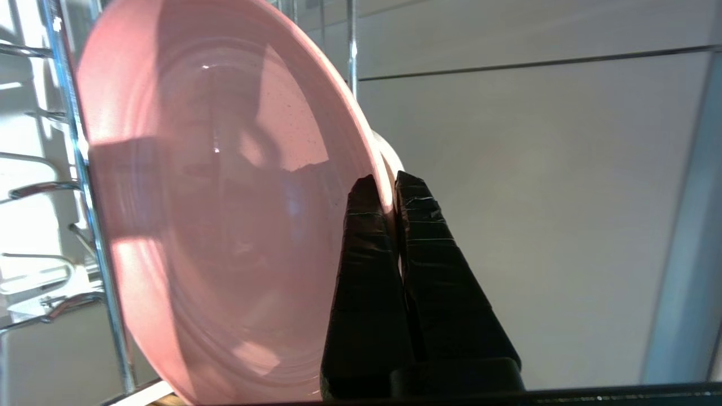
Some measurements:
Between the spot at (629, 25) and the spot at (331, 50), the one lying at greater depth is the spot at (331, 50).
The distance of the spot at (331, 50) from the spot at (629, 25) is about 27.8 centimeters.
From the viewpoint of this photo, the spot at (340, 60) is 40.0 centimeters away.
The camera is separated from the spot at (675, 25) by 21.4 centimeters.
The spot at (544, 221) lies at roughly 28.6 centimeters from the camera.
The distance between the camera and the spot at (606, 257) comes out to 26.0 centimeters.
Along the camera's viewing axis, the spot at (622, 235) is 25.1 centimeters out.
